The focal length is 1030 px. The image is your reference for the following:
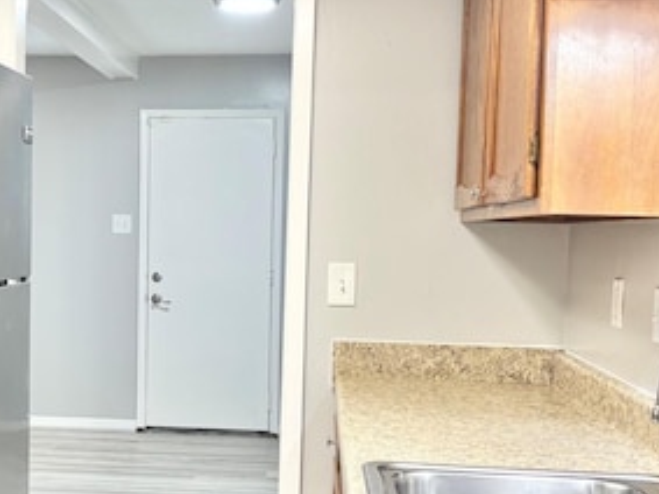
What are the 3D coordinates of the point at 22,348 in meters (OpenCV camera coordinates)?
(-0.83, 0.27, 2.69)

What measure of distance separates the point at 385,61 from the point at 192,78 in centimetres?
343

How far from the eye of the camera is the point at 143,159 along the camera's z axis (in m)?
6.35

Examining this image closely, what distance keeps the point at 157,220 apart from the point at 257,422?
4.63 feet

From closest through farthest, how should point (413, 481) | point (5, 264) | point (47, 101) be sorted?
point (413, 481)
point (5, 264)
point (47, 101)

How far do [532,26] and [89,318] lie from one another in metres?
4.80

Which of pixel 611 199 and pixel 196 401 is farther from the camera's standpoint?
pixel 196 401

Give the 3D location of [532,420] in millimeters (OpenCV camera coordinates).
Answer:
(454, 398, 2445)

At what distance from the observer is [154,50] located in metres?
6.14

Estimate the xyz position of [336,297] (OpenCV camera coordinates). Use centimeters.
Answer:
(2, 15, 311)

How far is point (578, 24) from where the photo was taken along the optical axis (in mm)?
1921

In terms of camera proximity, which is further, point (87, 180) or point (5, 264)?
point (87, 180)

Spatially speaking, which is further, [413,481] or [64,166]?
[64,166]

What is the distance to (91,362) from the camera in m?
6.33

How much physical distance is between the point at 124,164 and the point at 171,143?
1.06 feet

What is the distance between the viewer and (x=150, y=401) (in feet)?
20.8

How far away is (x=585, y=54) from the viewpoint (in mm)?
1929

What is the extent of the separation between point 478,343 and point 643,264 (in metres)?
0.82

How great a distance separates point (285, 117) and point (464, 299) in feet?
11.2

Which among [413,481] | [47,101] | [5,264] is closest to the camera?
[413,481]

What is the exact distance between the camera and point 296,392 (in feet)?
10.2

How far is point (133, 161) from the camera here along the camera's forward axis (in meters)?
6.37

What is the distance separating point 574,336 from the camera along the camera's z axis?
9.83 ft
